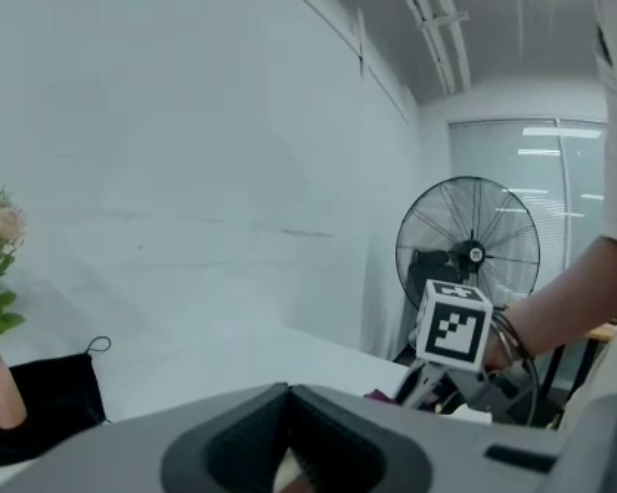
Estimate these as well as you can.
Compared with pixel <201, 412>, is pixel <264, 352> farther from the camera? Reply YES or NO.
YES
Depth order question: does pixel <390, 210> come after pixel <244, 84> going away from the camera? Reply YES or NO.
YES
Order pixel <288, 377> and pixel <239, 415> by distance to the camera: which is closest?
Closer: pixel <239, 415>
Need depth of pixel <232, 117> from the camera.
Around 53.8 cm.
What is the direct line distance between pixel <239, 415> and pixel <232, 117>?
64.8 cm or so.
